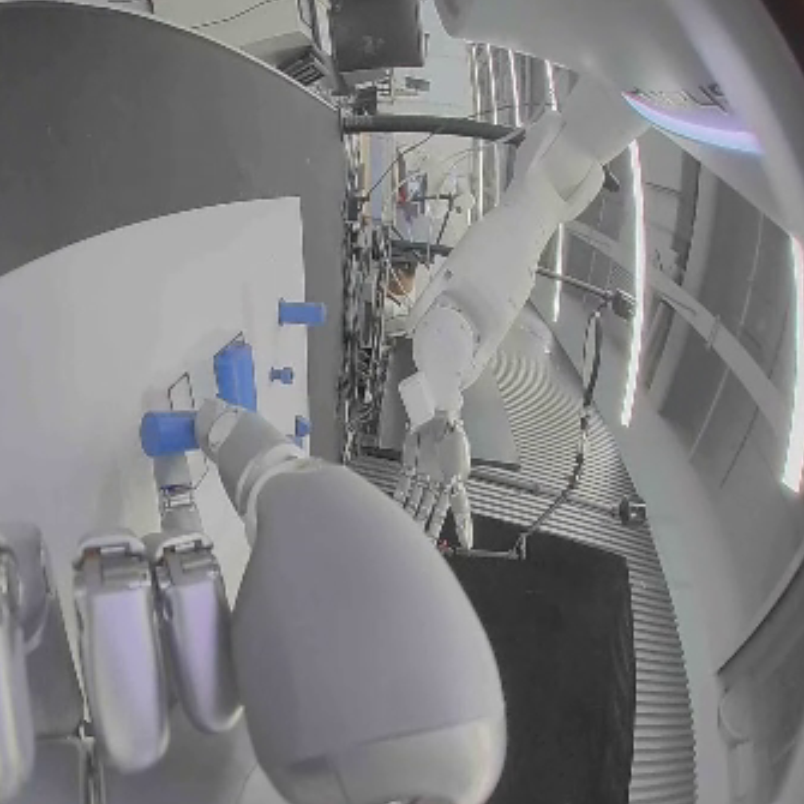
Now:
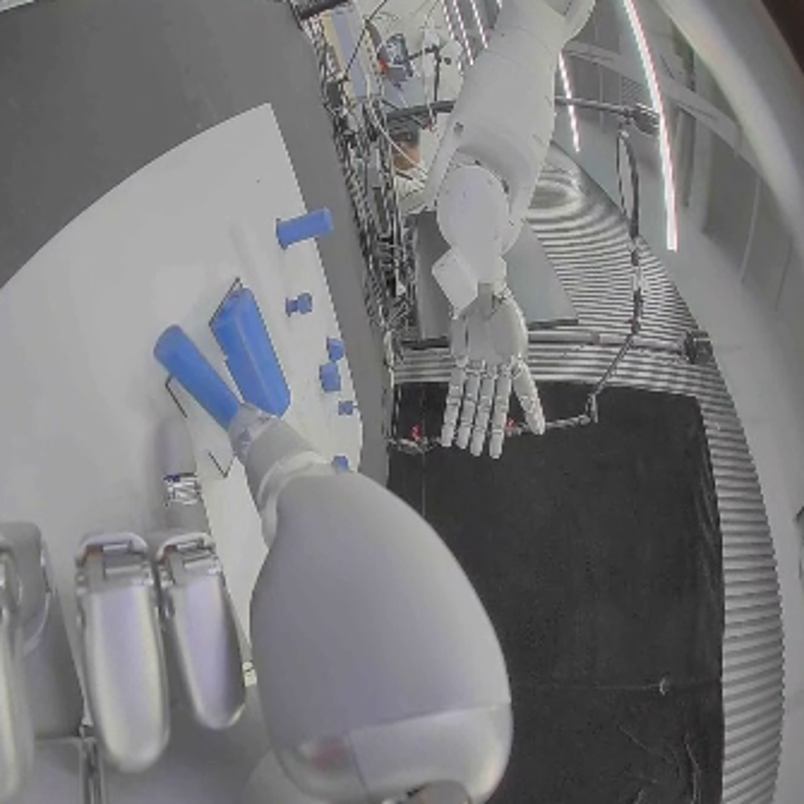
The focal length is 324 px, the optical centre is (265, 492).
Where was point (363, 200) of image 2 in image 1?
[354, 309]
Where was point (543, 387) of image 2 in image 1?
[477, 519]
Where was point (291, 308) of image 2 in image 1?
[275, 376]
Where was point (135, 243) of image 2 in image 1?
[172, 268]
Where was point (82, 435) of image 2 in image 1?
[95, 399]
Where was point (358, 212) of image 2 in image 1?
[348, 317]
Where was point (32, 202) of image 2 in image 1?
[109, 194]
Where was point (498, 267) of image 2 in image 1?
[455, 399]
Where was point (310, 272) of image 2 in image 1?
[297, 352]
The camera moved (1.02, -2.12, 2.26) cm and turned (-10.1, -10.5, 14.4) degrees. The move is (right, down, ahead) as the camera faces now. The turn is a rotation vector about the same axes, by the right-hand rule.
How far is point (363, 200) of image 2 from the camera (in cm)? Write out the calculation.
Same point in image 1: (354, 309)
Lens distortion: too large to triangulate
Depth by eye ≈ 52.5 cm
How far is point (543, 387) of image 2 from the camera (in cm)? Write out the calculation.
Same point in image 1: (477, 519)
Lens distortion: too large to triangulate
Depth by eye ≈ 86.7 cm
